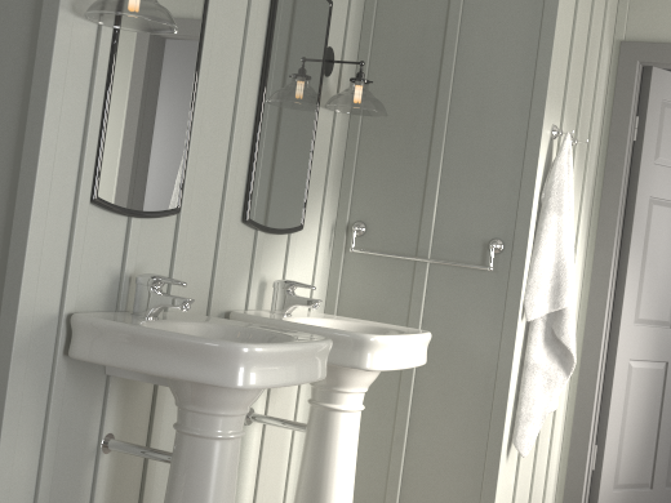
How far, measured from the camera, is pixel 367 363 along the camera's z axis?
3.47 meters

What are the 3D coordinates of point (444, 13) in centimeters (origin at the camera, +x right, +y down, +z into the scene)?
(41, -89, 424)

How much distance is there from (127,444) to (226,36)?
1253mm

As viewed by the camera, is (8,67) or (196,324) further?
(196,324)

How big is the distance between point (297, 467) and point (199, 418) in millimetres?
1441

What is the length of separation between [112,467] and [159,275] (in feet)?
1.87

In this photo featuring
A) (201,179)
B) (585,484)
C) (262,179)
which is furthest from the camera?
(585,484)

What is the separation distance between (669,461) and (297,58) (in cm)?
270

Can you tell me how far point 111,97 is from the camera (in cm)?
298

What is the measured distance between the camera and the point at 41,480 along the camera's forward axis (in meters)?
2.93

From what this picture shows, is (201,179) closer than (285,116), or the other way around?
(201,179)

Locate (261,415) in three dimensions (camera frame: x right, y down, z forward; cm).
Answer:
(-25, 56, 388)

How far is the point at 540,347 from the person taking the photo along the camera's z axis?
13.7 feet

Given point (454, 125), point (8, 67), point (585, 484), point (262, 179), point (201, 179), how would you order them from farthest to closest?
1. point (585, 484)
2. point (454, 125)
3. point (262, 179)
4. point (201, 179)
5. point (8, 67)

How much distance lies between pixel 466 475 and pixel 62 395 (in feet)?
5.62

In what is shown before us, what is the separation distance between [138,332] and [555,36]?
2030 mm

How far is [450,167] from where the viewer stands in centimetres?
420

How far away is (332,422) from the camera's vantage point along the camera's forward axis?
370 cm

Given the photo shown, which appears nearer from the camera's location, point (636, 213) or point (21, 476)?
point (21, 476)

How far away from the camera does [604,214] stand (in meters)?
4.95

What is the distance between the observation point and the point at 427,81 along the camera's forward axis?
425cm

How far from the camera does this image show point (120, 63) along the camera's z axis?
2.99 m

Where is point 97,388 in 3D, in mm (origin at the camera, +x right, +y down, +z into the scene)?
(-644, 371, 3116)
